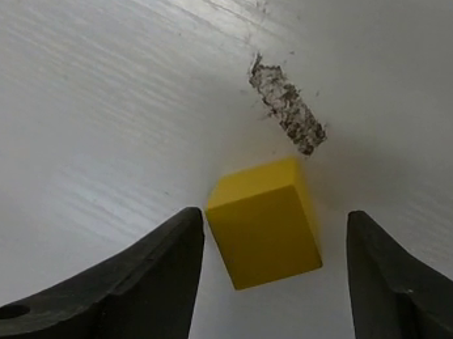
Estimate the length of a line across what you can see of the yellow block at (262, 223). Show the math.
Real size ≈ 3.3 cm
Edge pixels: (246, 168), (280, 279)
Apparent size = √((280 - 246)² + (279 - 168)²) = 116 px
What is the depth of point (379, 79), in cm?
14.5
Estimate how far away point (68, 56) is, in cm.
14.6
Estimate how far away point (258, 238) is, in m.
0.134
